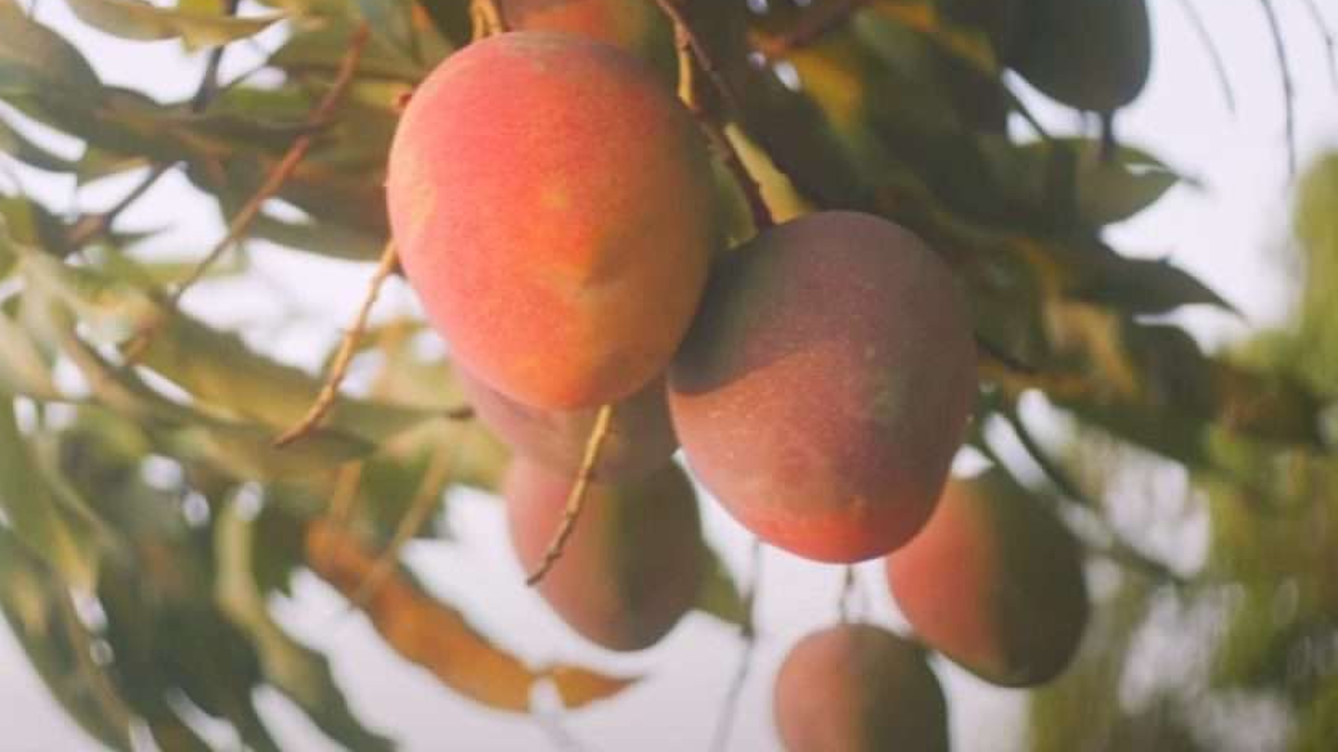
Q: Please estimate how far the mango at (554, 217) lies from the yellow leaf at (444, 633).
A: 289 mm
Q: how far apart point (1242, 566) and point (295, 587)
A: 337 mm
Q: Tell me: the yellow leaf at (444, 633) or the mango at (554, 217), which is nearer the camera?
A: The mango
